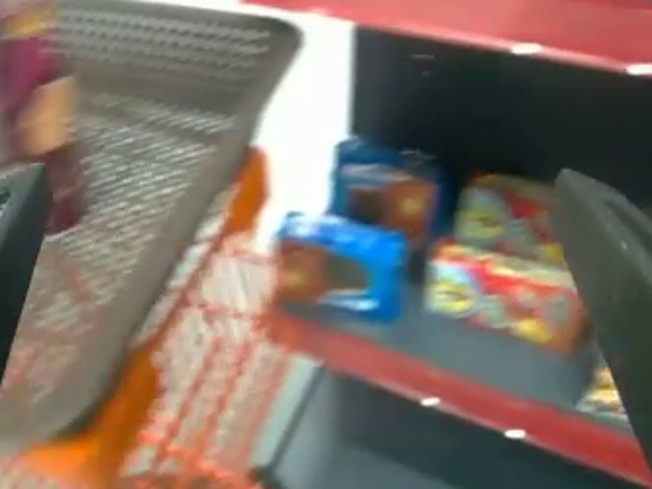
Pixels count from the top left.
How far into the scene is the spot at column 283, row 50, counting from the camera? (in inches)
18
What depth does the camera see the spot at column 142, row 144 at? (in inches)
19
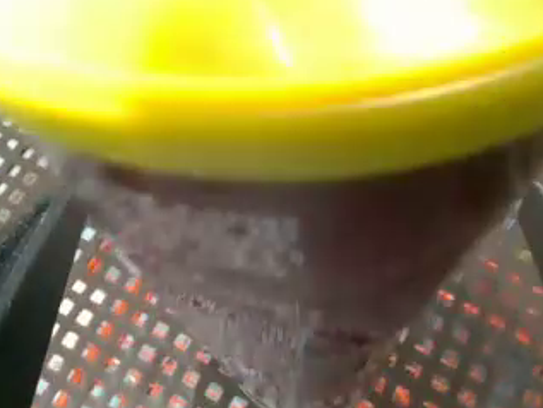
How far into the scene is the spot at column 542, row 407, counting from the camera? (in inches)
8
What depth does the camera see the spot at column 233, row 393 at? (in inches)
8
